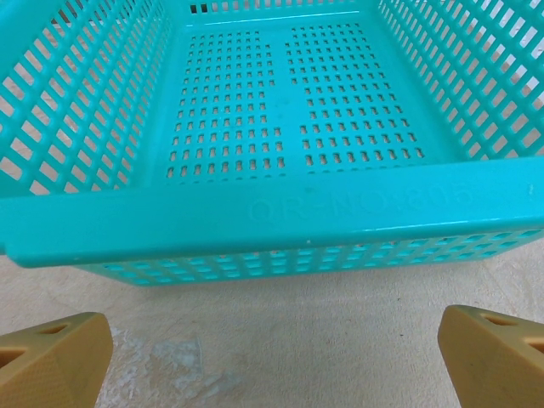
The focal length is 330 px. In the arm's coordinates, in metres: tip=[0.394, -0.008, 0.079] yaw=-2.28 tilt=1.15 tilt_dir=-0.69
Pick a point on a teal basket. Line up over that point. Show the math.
Teal basket: pixel (233, 139)
Where the gripper would land: (278, 375)
Error right in the picture ≈ -0.030 m
Error up in the picture ≈ 0.147 m
Picture right, in the arm's axes = (cos(yaw), sin(yaw)) = (cos(-2.28), sin(-2.28)) = (-0.651, -0.759)
Picture up, in the arm's axes = (-sin(yaw), cos(yaw)) = (0.759, -0.651)
Move = error right × picture right + error up × picture up = -0.030 × (-0.651, -0.759) + 0.147 × (0.759, -0.651) = (0.131, -0.073) m
Goal = tip + move = (0.394, -0.008) + (0.131, -0.073) = (0.525, -0.081) m
Distance to move = √(0.131² + (-0.073)²) = 0.150 m
Lined up to begin with (within 0.02 m)? 0.150 ≥ 0.02, so no
